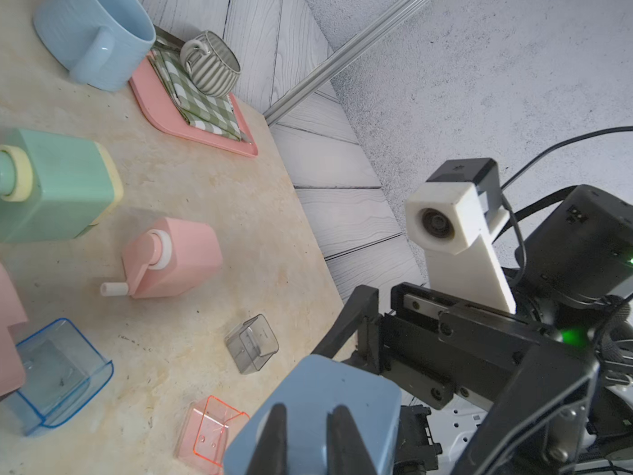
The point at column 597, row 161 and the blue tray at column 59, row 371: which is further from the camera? The point at column 597, row 161 lies farther out.
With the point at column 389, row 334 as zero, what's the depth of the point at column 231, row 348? Roughly 153mm.
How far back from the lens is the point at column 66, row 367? That's 219mm.
